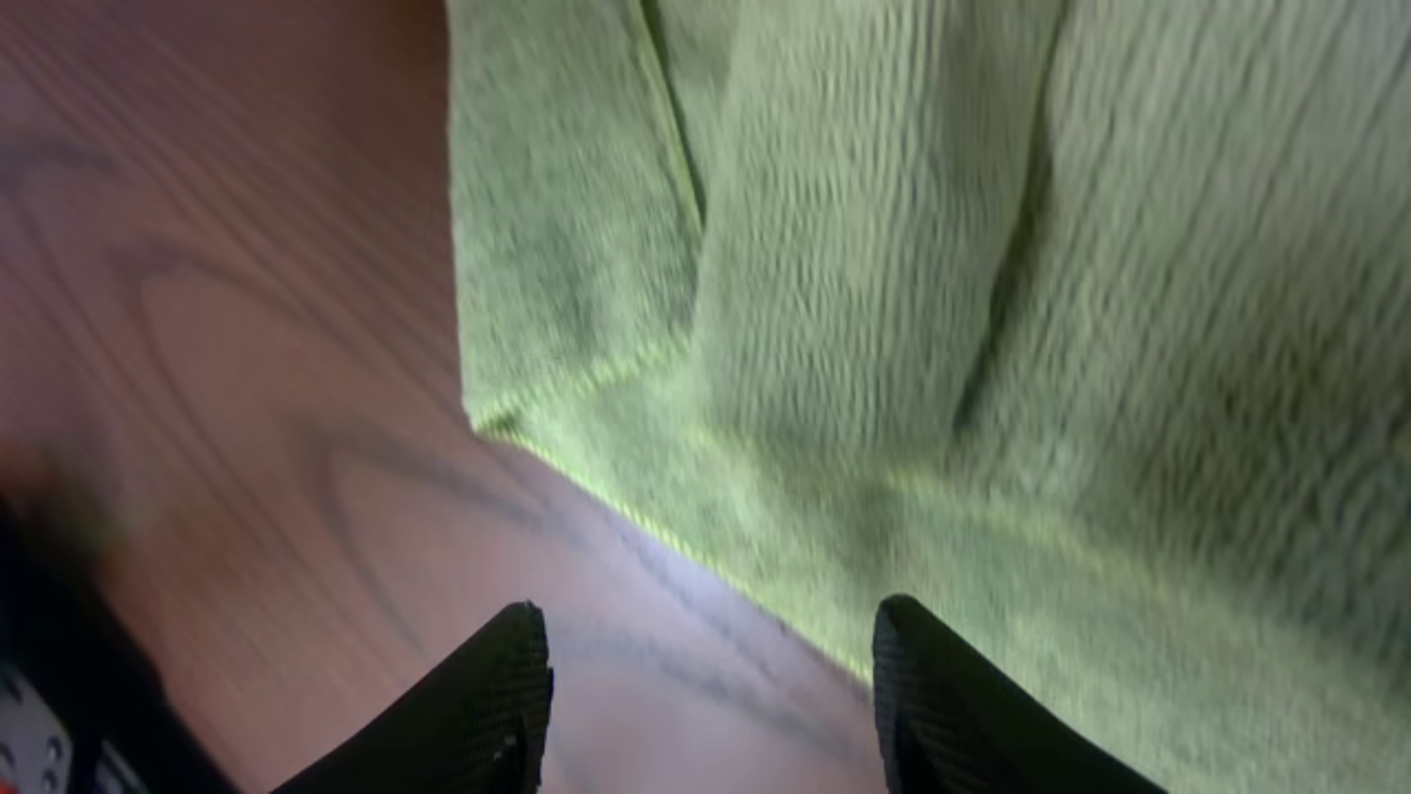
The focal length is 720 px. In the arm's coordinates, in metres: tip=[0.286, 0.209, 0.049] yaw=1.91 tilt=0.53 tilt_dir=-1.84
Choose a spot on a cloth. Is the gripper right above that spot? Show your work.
Cloth: at (933, 267)
Spot straight below the gripper: (828, 523)
Gap right in the image ≈ 0.021 m
Gap up in the image ≈ 0.052 m
Image right, in the arm's axes = (cos(yaw), sin(yaw)) = (cos(1.91), sin(1.91)) = (-0.333, 0.943)
Image up, in the arm's axes = (-sin(yaw), cos(yaw)) = (-0.943, -0.333)
Move = gap right · image right + gap up · image up = 0.021 · (-0.333, 0.943) + 0.052 · (-0.943, -0.333) = (-0.056, 0.002) m
Goal = tip + move = (0.286, 0.209) + (-0.056, 0.002) = (0.230, 0.211) m
Length of the move = √((-0.056)² + 0.002²) = 0.056 m
Lined up (within 0.02 m)? 0.056 ≥ 0.02, so no
